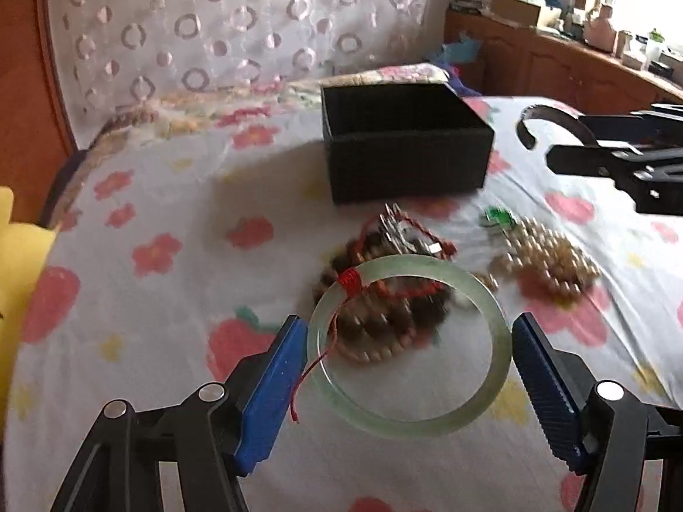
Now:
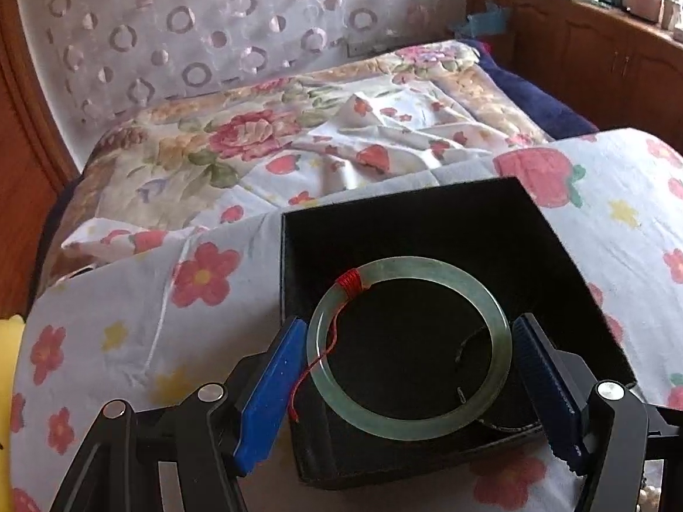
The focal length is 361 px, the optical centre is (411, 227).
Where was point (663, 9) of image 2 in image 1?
[618, 40]
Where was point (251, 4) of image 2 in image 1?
[252, 20]
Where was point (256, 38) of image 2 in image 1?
[253, 52]
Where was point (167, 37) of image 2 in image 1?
[173, 40]
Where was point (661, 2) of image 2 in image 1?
[616, 34]
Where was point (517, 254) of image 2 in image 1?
[443, 117]
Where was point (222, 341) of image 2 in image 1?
[269, 157]
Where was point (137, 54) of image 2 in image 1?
[144, 53]
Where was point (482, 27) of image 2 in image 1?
[455, 55]
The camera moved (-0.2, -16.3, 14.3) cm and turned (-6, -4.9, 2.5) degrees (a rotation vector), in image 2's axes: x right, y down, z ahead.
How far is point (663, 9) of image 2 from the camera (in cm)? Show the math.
Match in image 1: (618, 40)
Lens distortion: too large to triangulate
Depth by eye ≈ 102.1 cm
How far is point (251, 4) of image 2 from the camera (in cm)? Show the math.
Match in image 1: (252, 20)
Lens distortion: too large to triangulate
Depth by eye ≈ 140.9 cm
